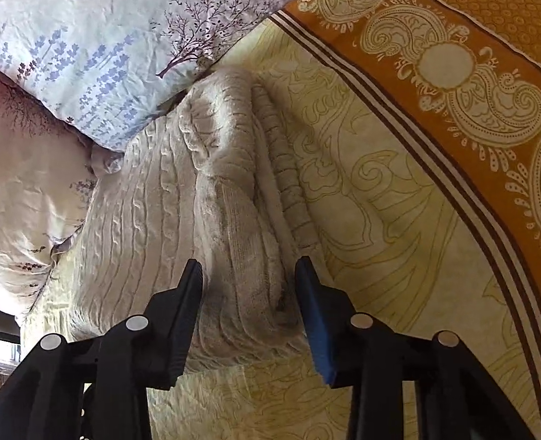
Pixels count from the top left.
the spot at pixel (x=187, y=438) further from lens than the bed at (x=383, y=215)
yep
the spot at pixel (x=45, y=58) further from lens than the spot at pixel (x=434, y=391)
yep
the spot at pixel (x=408, y=312) further from lens than the spot at pixel (x=244, y=377)
nope
the spot at pixel (x=389, y=276) further from lens than the spot at pixel (x=461, y=294)
yep
